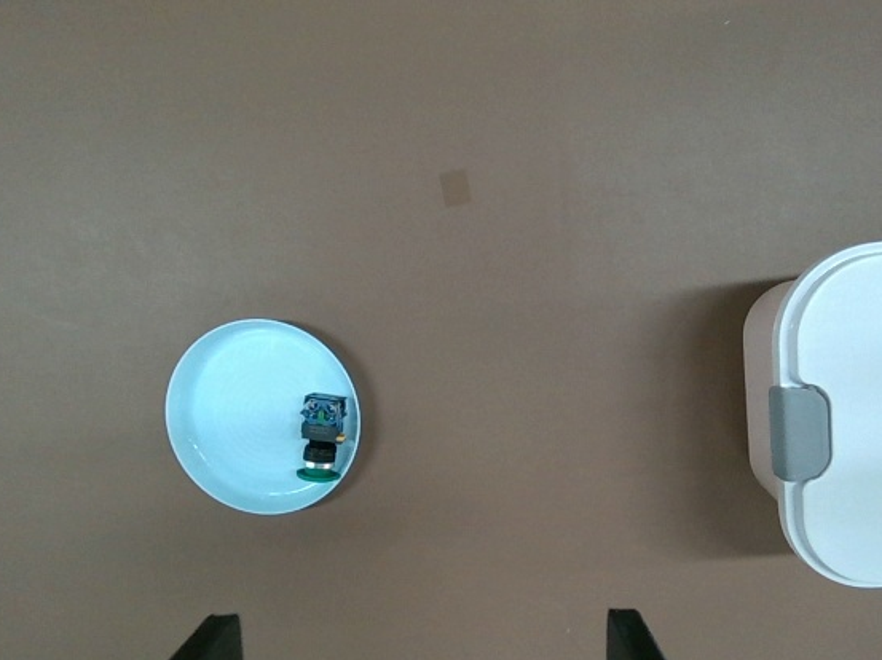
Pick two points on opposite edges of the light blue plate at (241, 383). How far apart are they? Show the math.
Actual size ≈ 18.4 cm
Edges: (263, 319), (263, 514)
Size in pixels = 514 - 319 = 195 px
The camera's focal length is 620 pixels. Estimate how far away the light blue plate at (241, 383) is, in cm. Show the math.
Distance = focal length * actual size / size in pixels = 620 * 18.4 / 195 = 58.5 cm
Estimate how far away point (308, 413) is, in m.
0.56
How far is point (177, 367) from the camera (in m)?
0.57
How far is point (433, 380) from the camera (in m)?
0.57
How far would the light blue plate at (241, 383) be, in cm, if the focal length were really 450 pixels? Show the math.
Distance = focal length * actual size / size in pixels = 450 * 18.4 / 195 = 42.5 cm
